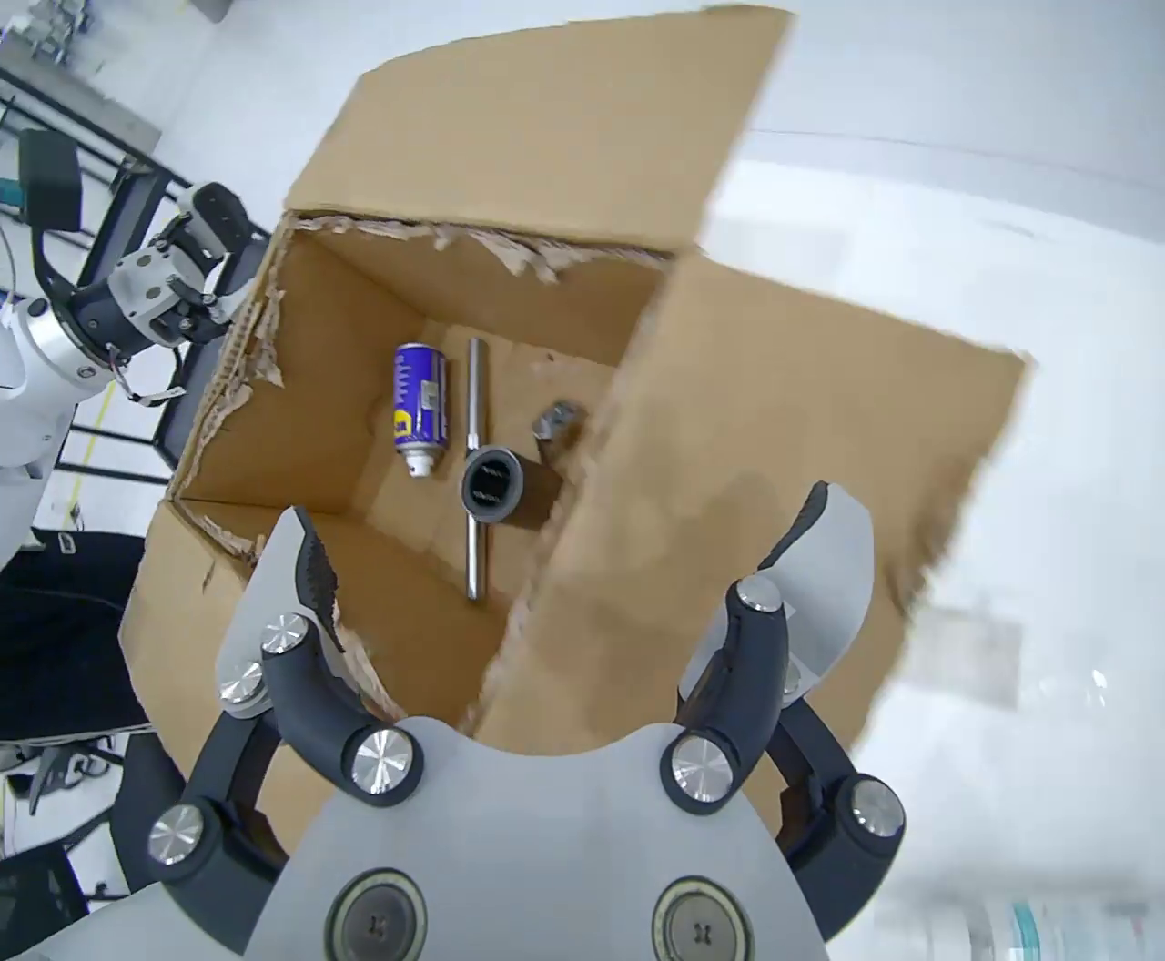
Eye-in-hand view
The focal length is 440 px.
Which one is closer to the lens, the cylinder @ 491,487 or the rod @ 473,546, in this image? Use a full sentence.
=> In this photo, of the cylinder @ 491,487 and the rod @ 473,546, the one closer to the camera is the cylinder.
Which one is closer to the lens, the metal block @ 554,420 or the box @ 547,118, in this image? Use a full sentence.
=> In this photo, of the metal block @ 554,420 and the box @ 547,118, the one closer to the camera is the box.
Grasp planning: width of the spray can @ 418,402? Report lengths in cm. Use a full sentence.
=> The spray can @ 418,402 is approximately 4 cm in width.
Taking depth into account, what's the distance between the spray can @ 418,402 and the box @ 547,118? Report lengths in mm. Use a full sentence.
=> The distance separating the spray can @ 418,402 and the box @ 547,118 is roughly 233 mm.
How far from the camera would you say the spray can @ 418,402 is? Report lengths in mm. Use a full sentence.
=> The distance between the lens and the spray can @ 418,402 is 369 mm.
